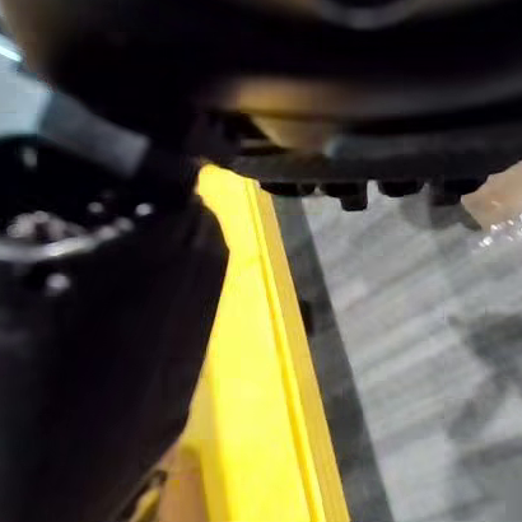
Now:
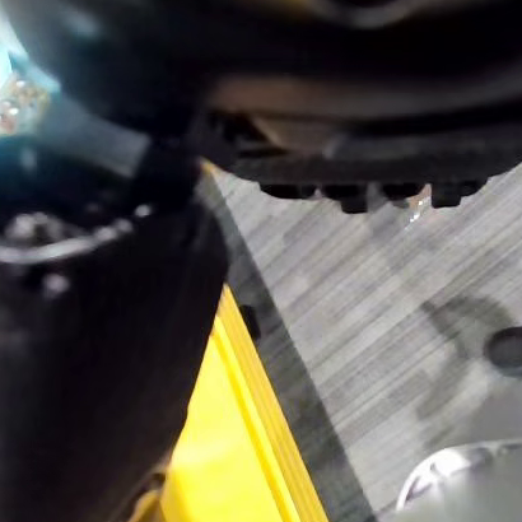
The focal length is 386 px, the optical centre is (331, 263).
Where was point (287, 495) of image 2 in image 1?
[315, 493]
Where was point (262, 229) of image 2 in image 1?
[330, 229]
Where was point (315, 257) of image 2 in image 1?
[376, 265]
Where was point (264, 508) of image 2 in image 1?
[292, 499]
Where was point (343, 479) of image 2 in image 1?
[370, 488]
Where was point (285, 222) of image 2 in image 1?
[353, 225]
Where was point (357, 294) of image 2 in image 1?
[413, 309]
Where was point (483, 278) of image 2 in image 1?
out of view
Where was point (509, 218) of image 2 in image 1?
out of view
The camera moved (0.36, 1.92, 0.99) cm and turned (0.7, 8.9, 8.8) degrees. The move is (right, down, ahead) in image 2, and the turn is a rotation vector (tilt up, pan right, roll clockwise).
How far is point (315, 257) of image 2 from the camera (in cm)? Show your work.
Match in image 1: (376, 265)
Lens distortion: small
Without the rotation = (376, 265) rotated by (-0.7, -8.9, -8.8) degrees = (316, 267)
Disparity in y = 267 - 257 = 10 px
Pixels from centre = 267 - 263 = 4 px
Depth = (focal length × move down - pixels from centre × move ahead) / disparity = (386 × 1.92 - 4 × 0.99) / 10 = (741.12 - 3.96) / 10 = 737.16 / 10 = 73.7 cm
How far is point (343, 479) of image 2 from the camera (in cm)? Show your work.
Match in image 1: (370, 488)
Lens distortion: small
Without the rotation = (370, 488) rotated by (-0.7, -8.9, -8.8) degrees = (344, 488)
Disparity in y = 488 - 479 = 9 px, too small to triangulate
Depth ≈ 64.5 cm
